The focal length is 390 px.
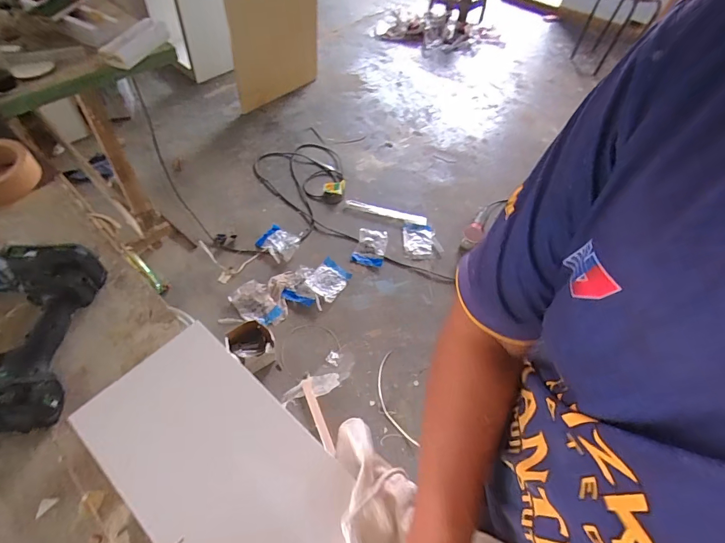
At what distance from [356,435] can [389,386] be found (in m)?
0.942

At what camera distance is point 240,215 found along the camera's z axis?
1.733 metres

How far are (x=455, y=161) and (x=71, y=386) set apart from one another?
2054 millimetres

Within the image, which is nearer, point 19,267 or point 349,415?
point 19,267

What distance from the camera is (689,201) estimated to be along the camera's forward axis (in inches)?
7.40

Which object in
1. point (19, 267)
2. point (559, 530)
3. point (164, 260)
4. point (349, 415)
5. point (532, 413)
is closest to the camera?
point (559, 530)

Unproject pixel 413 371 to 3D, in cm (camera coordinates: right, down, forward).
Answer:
(17.3, 35.5, 140.3)

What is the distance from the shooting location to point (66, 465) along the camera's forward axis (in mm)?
422

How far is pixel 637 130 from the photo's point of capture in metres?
0.214

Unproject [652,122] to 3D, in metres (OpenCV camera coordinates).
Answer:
(0.142, -0.074, 0.209)

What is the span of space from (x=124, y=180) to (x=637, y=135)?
1527 millimetres

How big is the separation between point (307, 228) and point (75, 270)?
1.299 metres

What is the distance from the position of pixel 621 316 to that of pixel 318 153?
200.6 cm

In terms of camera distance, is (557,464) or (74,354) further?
(74,354)

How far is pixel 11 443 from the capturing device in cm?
42.5

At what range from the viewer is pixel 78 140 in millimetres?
1742

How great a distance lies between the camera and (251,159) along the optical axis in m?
1.982

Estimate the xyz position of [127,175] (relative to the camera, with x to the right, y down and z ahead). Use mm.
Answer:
(-830, -339, 1311)

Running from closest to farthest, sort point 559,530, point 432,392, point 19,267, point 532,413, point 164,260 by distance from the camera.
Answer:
1. point 559,530
2. point 532,413
3. point 432,392
4. point 19,267
5. point 164,260

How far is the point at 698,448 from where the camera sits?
0.183m

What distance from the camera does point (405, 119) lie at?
2375mm

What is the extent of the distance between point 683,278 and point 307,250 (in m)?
1.517

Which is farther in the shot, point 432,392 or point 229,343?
point 229,343
